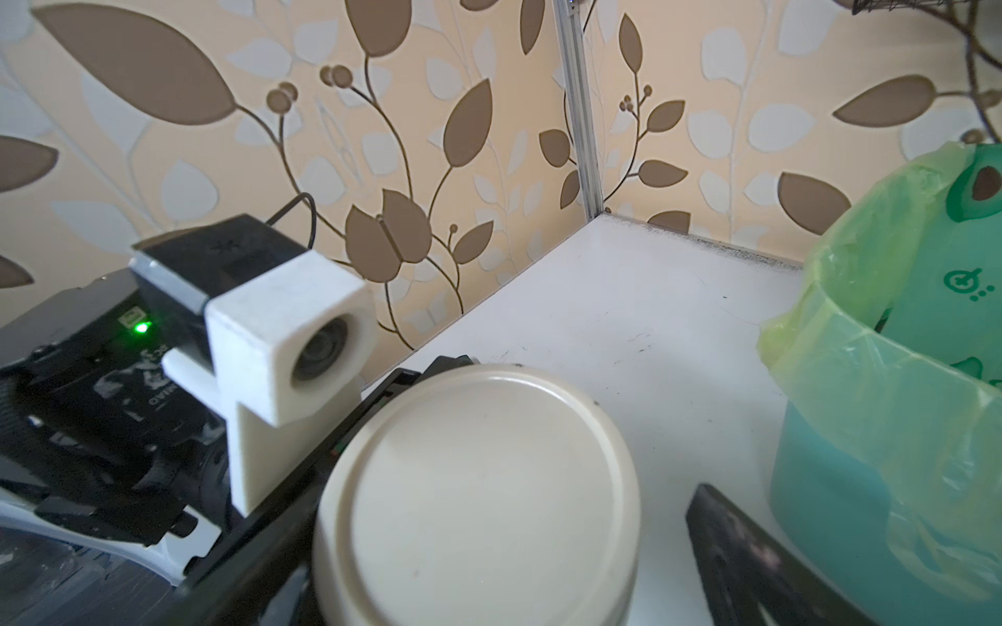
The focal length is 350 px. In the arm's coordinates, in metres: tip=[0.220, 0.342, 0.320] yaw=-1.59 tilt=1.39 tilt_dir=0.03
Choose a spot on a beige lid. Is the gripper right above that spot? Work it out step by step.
Beige lid: at (476, 488)
Spot straight below the gripper: (511, 506)
Gap right in the picture ≈ -0.005 m
Gap up in the picture ≈ -0.001 m
Picture right, in the arm's axes = (cos(yaw), sin(yaw)) = (cos(-1.59), sin(-1.59)) = (-0.019, -1.000)
Picture up, in the arm's axes = (-sin(yaw), cos(yaw)) = (1.000, -0.019)
Move = gap right · picture right + gap up · picture up = -0.005 · (-0.019, -1.000) + (-0.001) · (1.000, -0.019) = (-0.001, 0.005) m
Goal = tip + move = (0.220, 0.342) + (-0.001, 0.005) = (0.219, 0.347) m
Distance to move = √((-0.001)² + 0.005²) = 0.005 m
Lined up (within 0.02 m)? 0.005 < 0.02, so yes
